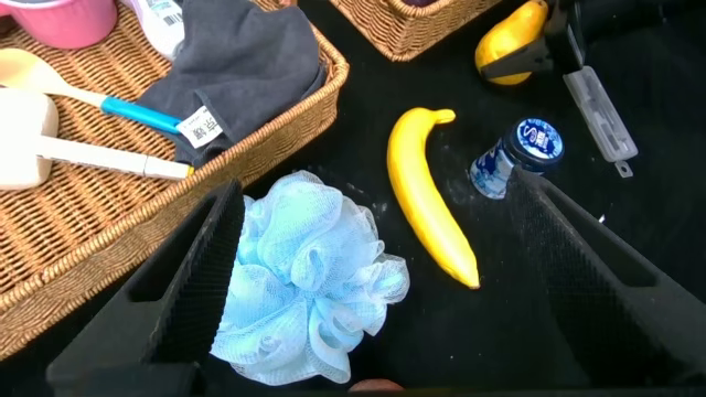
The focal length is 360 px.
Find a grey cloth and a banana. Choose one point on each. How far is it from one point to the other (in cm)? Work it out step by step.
Grey cloth: at (246, 71), depth ≈ 31.3 cm
Banana: at (425, 210), depth ≈ 31.6 cm
Difference across the image ≈ 20.0 cm
Depth difference = 31.6 - 31.3 = 0.3 cm
Total distance = √(difference across the image² + depth difference²) = √(20.0² + 0.3²) = 20.0 cm
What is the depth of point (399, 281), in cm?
23.8
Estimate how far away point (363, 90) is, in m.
0.388
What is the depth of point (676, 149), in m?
0.430
